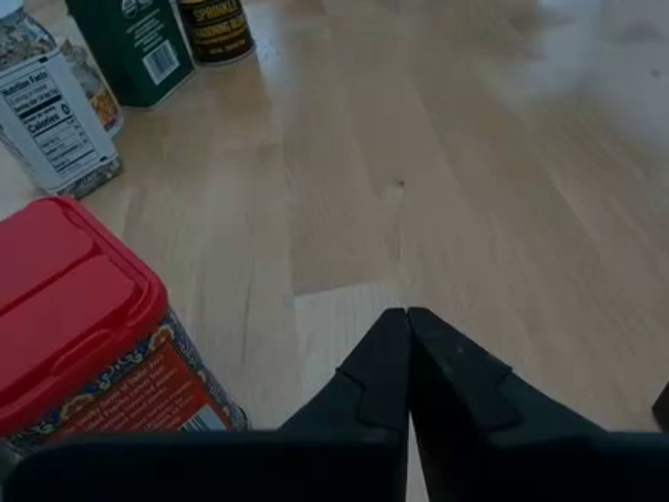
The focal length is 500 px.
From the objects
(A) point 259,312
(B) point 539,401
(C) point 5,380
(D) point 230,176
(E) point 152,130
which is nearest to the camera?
(B) point 539,401

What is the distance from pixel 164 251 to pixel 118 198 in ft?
0.191

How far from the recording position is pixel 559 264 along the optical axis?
0.207 meters

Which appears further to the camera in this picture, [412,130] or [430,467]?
[412,130]

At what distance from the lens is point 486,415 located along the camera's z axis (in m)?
0.061

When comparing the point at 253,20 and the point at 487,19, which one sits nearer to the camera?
the point at 487,19

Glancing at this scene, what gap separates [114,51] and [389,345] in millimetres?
309

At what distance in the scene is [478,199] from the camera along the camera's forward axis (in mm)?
239

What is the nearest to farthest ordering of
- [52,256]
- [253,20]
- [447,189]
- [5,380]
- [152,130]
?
[5,380], [52,256], [447,189], [152,130], [253,20]

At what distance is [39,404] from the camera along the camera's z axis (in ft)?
0.348

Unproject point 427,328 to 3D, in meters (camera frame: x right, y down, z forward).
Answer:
(0.018, 0.014, 0.093)

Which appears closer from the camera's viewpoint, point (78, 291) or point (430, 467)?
point (430, 467)

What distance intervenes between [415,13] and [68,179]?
282 mm

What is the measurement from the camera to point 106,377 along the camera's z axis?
0.115 meters

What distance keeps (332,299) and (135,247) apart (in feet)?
0.354

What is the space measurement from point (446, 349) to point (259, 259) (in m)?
0.160

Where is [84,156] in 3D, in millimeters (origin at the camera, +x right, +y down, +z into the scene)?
(-135, -51, 276)

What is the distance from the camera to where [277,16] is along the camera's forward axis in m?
0.422

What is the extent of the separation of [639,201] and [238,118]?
0.763ft

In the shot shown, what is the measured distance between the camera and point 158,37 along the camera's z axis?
33.9 centimetres

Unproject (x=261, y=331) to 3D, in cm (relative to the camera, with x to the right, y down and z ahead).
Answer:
(-3.0, 3.3, 20.6)

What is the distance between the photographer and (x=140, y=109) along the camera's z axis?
1.132 ft

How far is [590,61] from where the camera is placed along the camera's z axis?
1.011ft
